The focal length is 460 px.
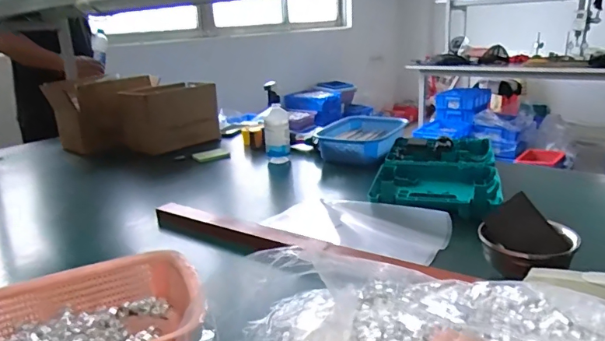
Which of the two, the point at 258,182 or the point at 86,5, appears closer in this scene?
the point at 86,5

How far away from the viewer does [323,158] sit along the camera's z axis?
125.5cm

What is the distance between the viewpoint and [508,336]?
1.514ft

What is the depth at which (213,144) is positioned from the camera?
60.15 inches

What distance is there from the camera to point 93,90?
1.35 metres

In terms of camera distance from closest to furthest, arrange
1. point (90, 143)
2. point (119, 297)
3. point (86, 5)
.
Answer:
point (119, 297), point (86, 5), point (90, 143)

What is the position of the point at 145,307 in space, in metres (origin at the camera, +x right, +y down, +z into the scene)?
(-0.205, 0.178, 0.604)

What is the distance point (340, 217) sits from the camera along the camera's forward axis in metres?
0.87

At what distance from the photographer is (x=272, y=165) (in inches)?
49.79

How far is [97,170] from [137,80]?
0.33 metres

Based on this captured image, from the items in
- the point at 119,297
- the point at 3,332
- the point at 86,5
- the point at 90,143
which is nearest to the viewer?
the point at 3,332

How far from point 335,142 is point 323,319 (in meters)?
0.83

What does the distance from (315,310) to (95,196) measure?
1.12 m

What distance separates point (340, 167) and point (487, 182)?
38.2 centimetres

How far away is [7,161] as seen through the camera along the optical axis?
4.673 feet

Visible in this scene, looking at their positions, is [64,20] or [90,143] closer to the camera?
[64,20]

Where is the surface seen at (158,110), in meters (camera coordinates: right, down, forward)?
(-0.409, -0.169, 1.317)

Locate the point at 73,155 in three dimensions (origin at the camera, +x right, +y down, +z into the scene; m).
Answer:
(-0.731, -0.048, 1.482)

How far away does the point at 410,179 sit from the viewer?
103.8cm

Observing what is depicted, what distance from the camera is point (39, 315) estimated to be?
587 mm

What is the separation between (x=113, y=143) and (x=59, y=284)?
952 mm

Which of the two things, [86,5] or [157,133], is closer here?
[86,5]

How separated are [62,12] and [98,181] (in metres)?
0.50
